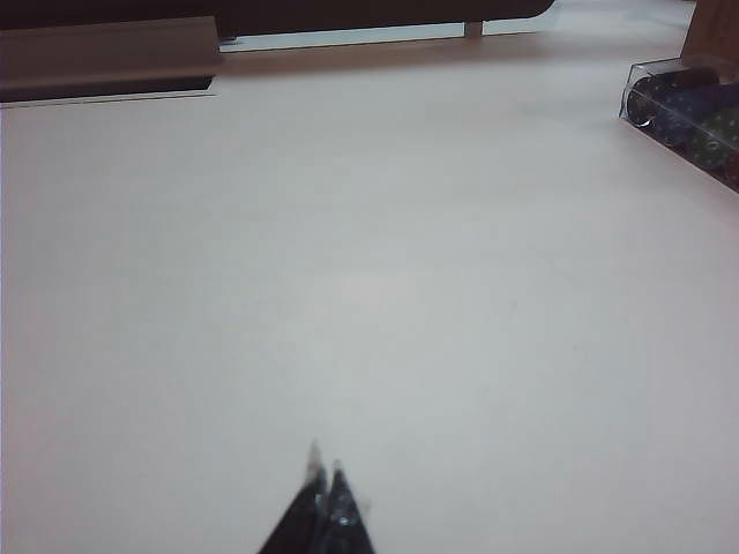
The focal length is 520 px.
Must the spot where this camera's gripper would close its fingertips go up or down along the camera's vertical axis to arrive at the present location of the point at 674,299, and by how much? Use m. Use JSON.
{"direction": "up", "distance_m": 0.024}

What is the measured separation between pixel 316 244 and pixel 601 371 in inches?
7.38

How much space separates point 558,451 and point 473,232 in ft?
0.542

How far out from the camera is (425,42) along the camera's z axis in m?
0.702

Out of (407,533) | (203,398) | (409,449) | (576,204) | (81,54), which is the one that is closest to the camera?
(407,533)

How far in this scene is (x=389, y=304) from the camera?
0.979 ft

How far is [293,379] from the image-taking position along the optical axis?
0.258m

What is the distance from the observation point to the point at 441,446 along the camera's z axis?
225 mm

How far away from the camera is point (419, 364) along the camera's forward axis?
262 mm

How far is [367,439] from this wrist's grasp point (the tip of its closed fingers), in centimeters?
13.8

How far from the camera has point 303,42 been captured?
0.712 meters

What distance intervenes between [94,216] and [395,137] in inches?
9.96

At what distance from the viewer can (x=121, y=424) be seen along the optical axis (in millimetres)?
242

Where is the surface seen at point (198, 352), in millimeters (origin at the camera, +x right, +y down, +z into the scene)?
(-93, 40, 275)

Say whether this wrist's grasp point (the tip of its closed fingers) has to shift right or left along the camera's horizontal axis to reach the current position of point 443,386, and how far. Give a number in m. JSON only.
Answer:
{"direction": "right", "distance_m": 0.041}

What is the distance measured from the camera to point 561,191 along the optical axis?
38.7 cm

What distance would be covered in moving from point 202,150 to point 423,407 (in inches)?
13.16

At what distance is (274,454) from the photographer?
226mm

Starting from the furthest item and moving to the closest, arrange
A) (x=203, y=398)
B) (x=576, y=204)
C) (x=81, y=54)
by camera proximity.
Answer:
(x=81, y=54), (x=576, y=204), (x=203, y=398)

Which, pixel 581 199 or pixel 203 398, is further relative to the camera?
pixel 581 199

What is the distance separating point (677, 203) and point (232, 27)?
54.3cm

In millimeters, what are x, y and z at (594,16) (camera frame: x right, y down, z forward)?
(314, -373, 761)

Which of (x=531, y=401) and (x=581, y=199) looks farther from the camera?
(x=581, y=199)

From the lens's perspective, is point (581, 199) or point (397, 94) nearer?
point (581, 199)

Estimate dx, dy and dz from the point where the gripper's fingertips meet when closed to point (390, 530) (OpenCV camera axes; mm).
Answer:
(14, 59, 102)

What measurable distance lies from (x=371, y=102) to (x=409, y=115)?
0.055 meters

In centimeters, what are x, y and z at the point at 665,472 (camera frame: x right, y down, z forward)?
(11.6, 7.9, 21.1)
